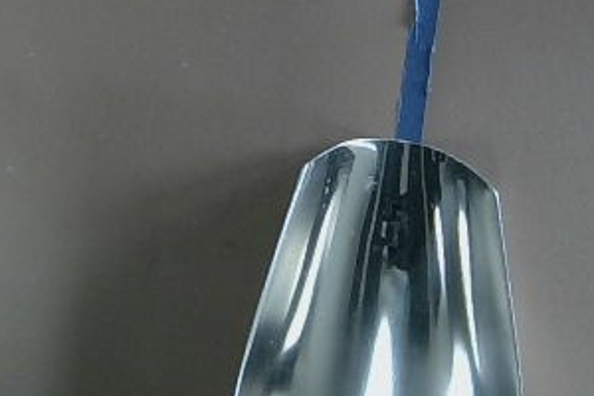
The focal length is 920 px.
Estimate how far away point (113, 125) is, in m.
0.366
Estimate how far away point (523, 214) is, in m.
0.342
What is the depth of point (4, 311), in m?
0.373
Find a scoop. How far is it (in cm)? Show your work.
Location: (377, 395)
Opposite edges: (244, 358), (515, 358)
Size in pixels = 515 - 244 = 271 px
Real size: about 9.4 cm
Distance = focal length * real size / size in pixels = 920 * 9.4 / 271 = 31.9 cm
